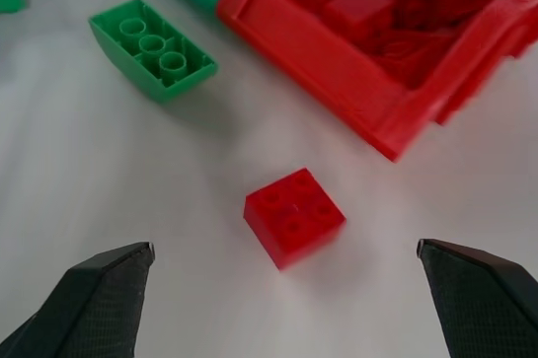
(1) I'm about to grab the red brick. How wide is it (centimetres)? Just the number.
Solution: 3.6
